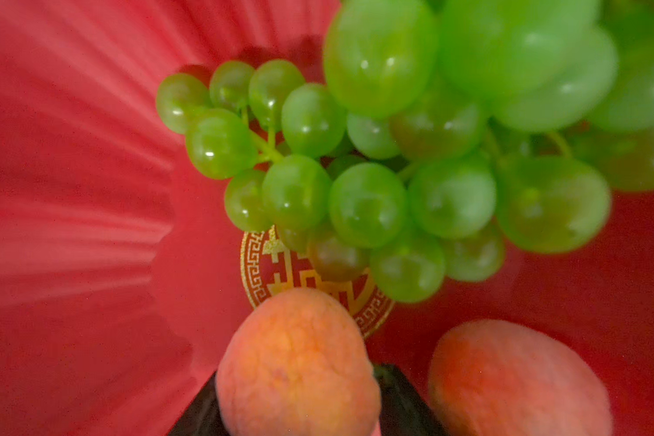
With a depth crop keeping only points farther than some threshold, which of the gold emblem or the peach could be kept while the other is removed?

the gold emblem

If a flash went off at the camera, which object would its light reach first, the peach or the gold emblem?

the peach

